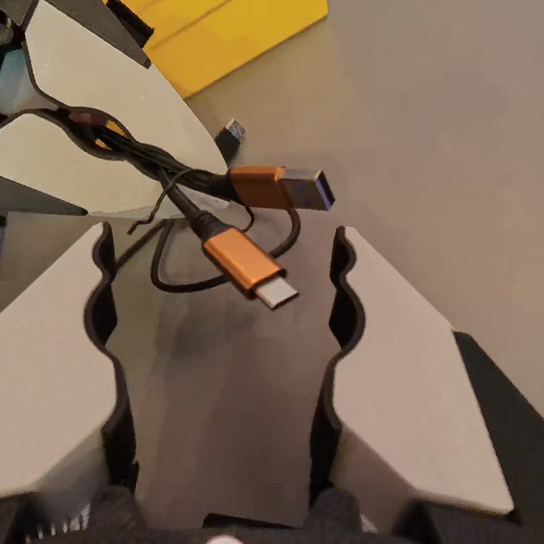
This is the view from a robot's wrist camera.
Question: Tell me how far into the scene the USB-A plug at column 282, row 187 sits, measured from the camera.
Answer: Measured from the camera, the USB-A plug at column 282, row 187 is 4.7 inches away.

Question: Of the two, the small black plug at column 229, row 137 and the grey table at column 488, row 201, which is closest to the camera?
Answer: Between the small black plug at column 229, row 137 and the grey table at column 488, row 201, the one more in the foreground is the grey table.

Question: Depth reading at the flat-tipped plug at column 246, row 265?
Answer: Measured from the camera, the flat-tipped plug at column 246, row 265 is 4.0 inches away.

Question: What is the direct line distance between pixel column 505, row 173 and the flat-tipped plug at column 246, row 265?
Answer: The flat-tipped plug at column 246, row 265 lies at a distance from pixel column 505, row 173 of about 6.2 inches.

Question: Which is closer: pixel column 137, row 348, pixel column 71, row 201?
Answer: Measured from the camera, the closer of pixel column 137, row 348 and pixel column 71, row 201 is pixel column 71, row 201.

